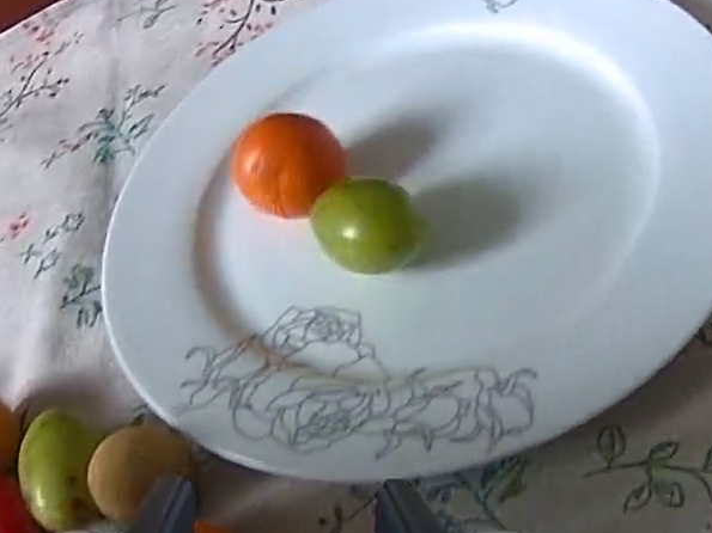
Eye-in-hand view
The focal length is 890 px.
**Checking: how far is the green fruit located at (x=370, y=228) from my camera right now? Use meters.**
0.235 meters

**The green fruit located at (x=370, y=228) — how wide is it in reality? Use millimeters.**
28 millimeters

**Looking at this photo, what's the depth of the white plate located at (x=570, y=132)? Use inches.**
10.0 inches

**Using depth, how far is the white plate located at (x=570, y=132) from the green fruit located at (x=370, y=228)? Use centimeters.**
7.4 centimeters

